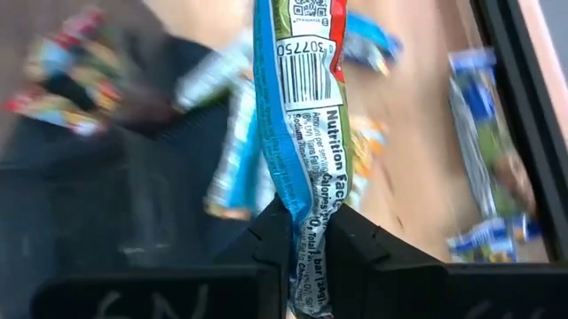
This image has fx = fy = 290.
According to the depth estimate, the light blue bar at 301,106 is eighty-three millimetres from the camera.
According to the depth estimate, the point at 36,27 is two hundred eighty-eight millimetres from the camera.
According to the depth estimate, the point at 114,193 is two hundred ninety millimetres from the camera.
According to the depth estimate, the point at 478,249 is one hundred eighty-nine millimetres from the camera.
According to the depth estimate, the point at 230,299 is thirty-four millimetres from the camera.
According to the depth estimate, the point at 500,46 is one hundred ninety-nine millimetres from the camera.
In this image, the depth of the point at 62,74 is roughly two hundred ninety-eight millimetres.
